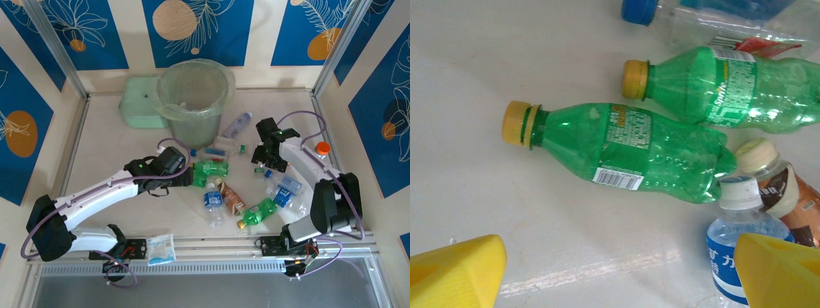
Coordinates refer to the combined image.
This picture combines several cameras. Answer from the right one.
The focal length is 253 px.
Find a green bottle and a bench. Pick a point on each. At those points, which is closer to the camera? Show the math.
Green bottle: pixel (635, 151), depth ~ 15.7 cm
Bench: pixel (507, 64), depth ~ 19.9 cm
Comparison: 15.7 < 19.9
Closer: green bottle
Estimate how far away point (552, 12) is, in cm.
20.8
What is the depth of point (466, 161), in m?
0.191
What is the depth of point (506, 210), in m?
0.196
